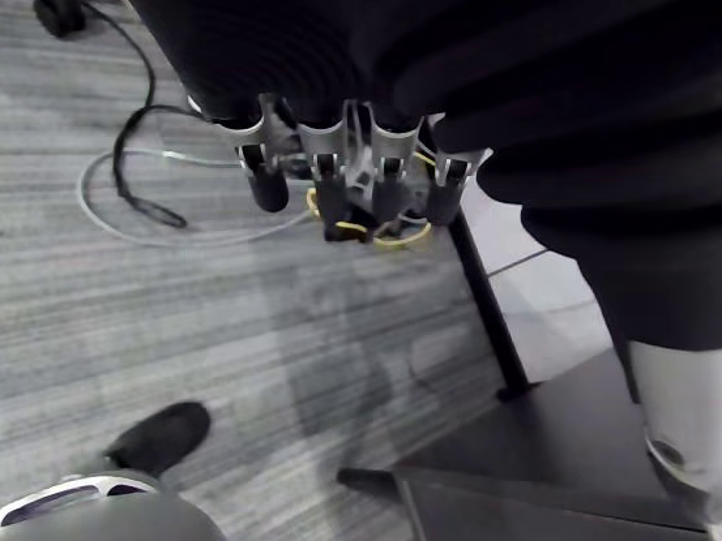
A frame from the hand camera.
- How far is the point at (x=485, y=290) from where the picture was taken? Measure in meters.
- 0.877 m
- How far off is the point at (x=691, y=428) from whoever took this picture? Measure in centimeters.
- 7.6 cm
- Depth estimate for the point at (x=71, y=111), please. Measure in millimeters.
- 667 mm
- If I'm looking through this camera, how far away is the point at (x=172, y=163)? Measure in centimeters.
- 71.3 cm
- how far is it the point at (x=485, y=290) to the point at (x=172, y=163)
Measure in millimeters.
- 668 mm
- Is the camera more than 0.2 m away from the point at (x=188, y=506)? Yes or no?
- no
